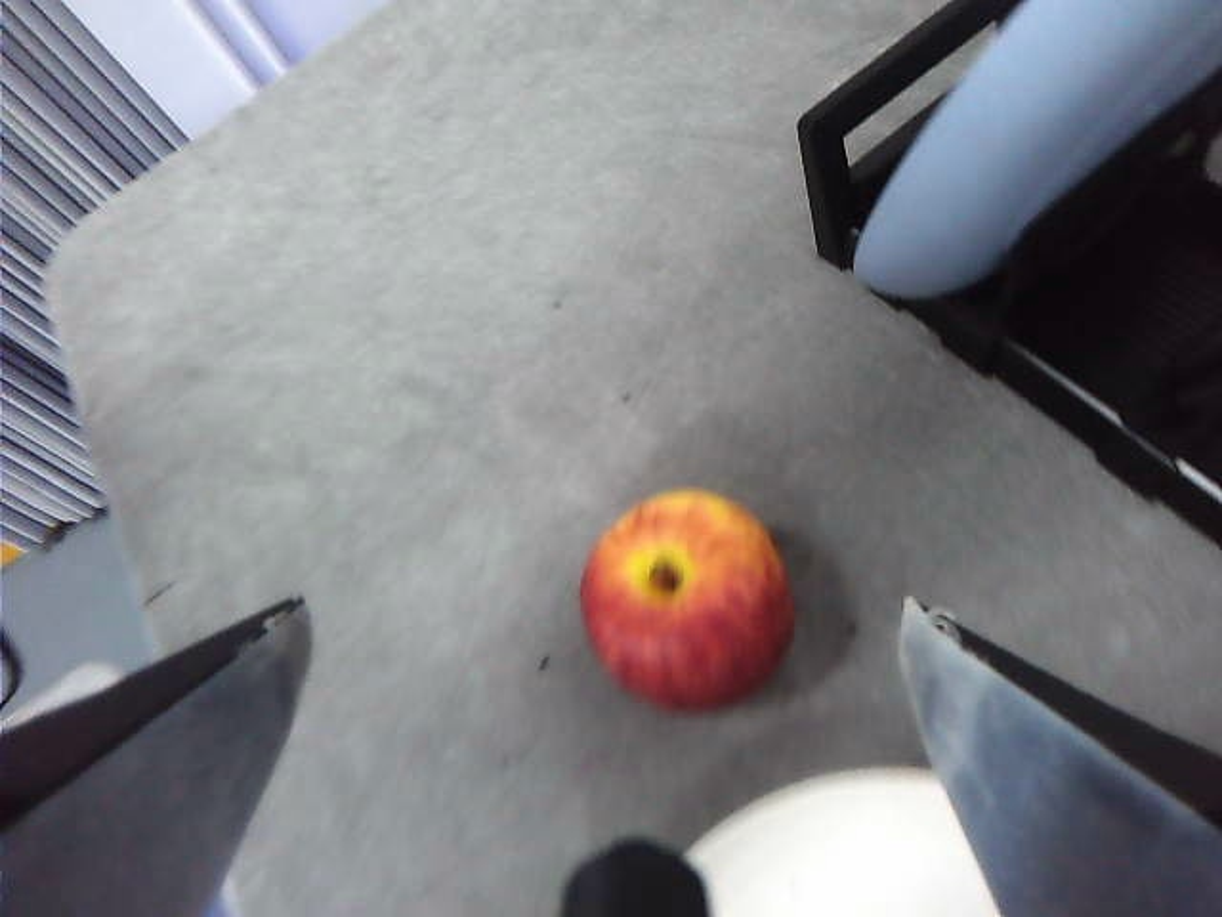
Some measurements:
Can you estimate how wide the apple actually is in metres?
That'd be about 0.067 m.
